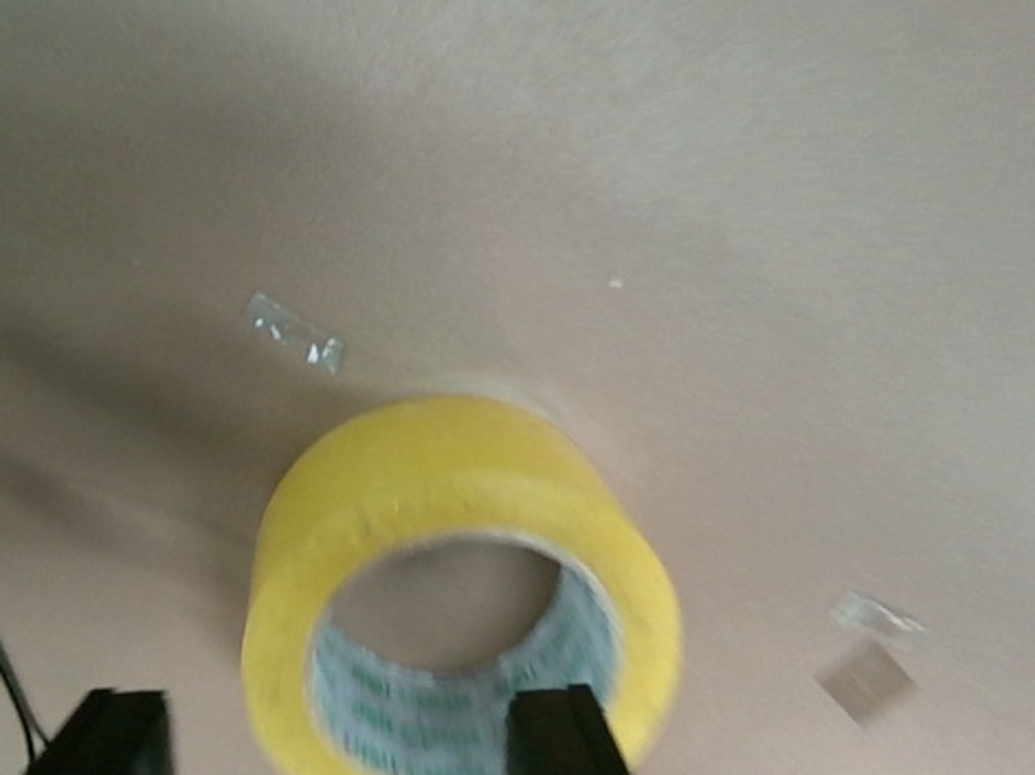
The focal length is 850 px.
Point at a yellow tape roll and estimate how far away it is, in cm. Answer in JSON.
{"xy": [383, 743], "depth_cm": 23.4}
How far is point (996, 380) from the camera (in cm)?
25.1
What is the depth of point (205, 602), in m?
0.257
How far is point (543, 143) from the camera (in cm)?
21.5
